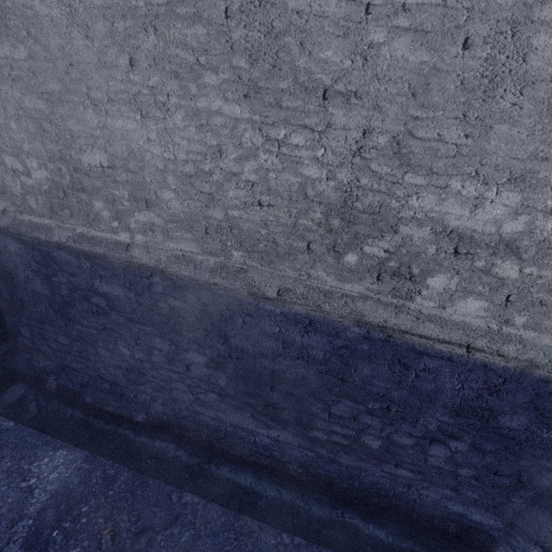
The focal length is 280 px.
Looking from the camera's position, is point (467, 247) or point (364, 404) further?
point (364, 404)

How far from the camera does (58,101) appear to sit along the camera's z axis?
99.9 inches

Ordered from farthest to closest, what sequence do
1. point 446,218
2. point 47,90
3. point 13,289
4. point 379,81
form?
point 13,289 > point 47,90 > point 446,218 > point 379,81

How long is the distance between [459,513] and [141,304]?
13.2 ft

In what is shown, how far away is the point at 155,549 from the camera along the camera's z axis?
2.61 meters

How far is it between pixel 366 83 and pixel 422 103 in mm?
409

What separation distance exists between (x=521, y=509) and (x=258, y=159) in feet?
13.8

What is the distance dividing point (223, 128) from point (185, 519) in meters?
3.81

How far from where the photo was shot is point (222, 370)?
2.97m

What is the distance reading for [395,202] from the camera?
2135 millimetres

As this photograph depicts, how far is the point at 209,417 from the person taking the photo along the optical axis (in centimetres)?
338

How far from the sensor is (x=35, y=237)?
2.96m

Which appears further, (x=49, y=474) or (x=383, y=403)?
(x=49, y=474)

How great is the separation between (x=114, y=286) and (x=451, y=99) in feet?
10.9

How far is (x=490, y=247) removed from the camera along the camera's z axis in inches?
81.9

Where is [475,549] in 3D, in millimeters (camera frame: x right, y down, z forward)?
(2141, 2936, 2959)

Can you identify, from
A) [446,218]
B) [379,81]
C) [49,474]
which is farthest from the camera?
[49,474]

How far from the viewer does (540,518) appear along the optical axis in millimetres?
2627

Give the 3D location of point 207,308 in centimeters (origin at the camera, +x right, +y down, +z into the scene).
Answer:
(-67, 32, 272)

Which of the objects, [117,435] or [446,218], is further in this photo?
[117,435]

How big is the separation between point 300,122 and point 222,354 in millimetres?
2267

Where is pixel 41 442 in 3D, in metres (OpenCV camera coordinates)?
(-2.80, 1.99, 3.30)

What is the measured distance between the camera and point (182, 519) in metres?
2.85
